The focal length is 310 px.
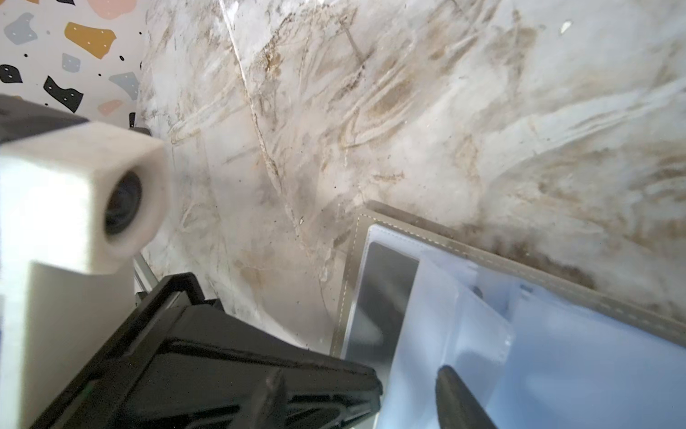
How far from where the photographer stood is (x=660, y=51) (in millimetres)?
83

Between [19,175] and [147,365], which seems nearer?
[19,175]

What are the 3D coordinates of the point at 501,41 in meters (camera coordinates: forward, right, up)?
(0.114, 0.062, 0.063)

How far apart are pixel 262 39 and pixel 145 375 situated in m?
0.212

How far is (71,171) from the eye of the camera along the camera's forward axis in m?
0.071

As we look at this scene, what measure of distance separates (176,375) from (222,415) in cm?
2.0

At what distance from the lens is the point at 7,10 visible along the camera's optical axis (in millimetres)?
403

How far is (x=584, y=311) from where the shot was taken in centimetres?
9.2

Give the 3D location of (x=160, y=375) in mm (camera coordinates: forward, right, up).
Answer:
(105, -59, -49)

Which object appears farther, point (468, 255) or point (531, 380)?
point (468, 255)

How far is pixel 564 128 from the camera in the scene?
10.0cm

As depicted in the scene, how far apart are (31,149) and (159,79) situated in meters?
0.383

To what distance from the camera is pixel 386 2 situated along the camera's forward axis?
6.00 inches

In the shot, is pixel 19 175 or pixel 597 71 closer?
pixel 19 175

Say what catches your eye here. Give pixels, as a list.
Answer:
- lifted pocket leaf (407, 354)

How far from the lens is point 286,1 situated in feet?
0.695

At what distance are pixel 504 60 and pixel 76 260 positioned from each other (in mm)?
147

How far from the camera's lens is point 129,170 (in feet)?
0.280
